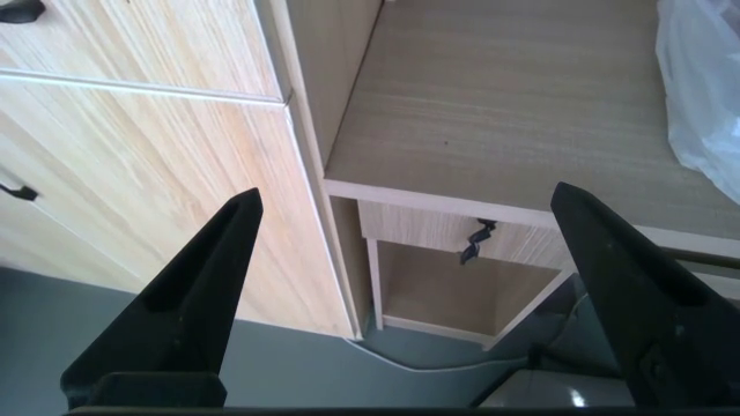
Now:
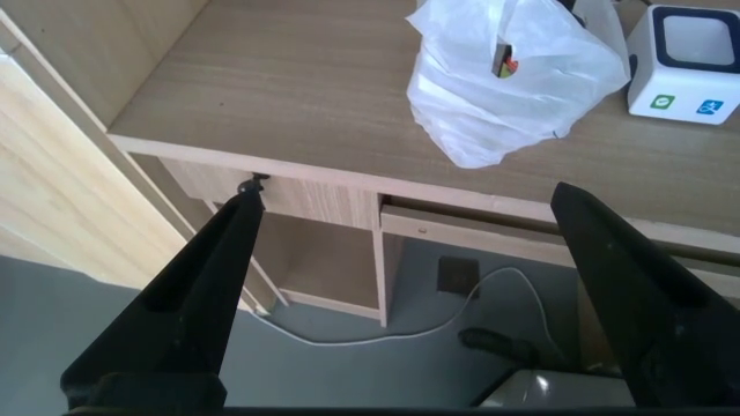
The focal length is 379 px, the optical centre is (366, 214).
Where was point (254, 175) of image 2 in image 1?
[481, 221]
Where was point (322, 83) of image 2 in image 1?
[548, 118]
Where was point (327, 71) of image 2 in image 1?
[548, 102]
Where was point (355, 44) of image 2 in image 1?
[564, 71]
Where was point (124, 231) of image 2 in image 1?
[261, 270]
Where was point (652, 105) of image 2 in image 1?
out of view
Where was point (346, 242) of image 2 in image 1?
[444, 262]
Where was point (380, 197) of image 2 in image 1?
hidden
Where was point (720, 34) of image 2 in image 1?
out of view
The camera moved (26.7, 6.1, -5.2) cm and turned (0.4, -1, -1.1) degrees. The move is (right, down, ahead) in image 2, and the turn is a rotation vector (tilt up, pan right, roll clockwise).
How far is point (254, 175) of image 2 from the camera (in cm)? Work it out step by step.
Same point in image 1: (481, 221)
Lens distortion: small
With the camera's turn undone = (481, 221) rotated by (-0.4, 1, 1.1) degrees = (488, 226)
Parallax in x = 488 - 254 = 234 px
Pixels from centre = 488 - 366 = 122 px
Depth = (focal length * move right - pixels from centre * move ahead) / parallax = (379 * 26.7 - 122 * (-5.2)) / 234 = (10119.3 - (-634.4)) / 234 = 10753.7 / 234 = 46.0 cm
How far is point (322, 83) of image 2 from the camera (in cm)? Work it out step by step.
Same point in image 1: (548, 118)
Lens distortion: small
With the camera's turn undone = (548, 118) rotated by (-0.4, 1, 1.1) degrees = (558, 124)
Parallax in x = 558 - 322 = 236 px
Pixels from centre = 558 - 366 = 192 px
Depth = (focal length * move right - pixels from centre * move ahead) / parallax = (379 * 26.7 - 192 * (-5.2)) / 236 = (10119.3 - (-998.4)) / 236 = 11117.7 / 236 = 47.1 cm
